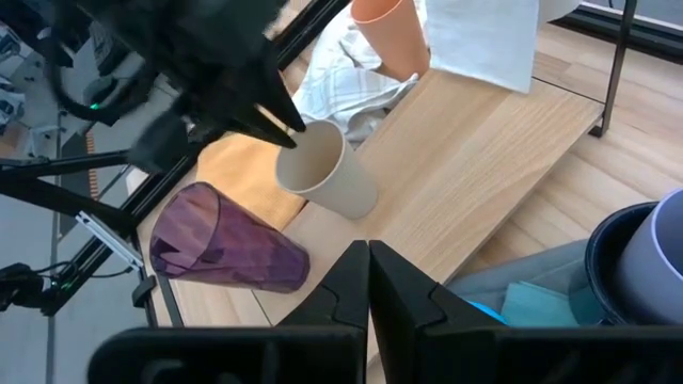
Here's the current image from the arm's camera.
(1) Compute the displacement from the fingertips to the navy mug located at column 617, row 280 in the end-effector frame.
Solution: 17.9 cm to the right; 8.1 cm down; 10.3 cm forward
